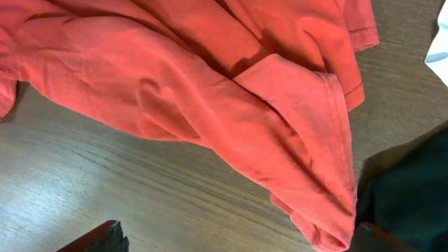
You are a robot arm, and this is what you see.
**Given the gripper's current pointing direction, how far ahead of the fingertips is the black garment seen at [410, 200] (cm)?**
13.8cm

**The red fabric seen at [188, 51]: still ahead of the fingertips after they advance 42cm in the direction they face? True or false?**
False

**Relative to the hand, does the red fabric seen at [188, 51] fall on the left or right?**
Left

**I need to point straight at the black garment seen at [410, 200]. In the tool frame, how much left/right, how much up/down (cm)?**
15.0cm right, 9.4cm down

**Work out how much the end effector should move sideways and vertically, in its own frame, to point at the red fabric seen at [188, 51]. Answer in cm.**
4.8cm left, 2.1cm up

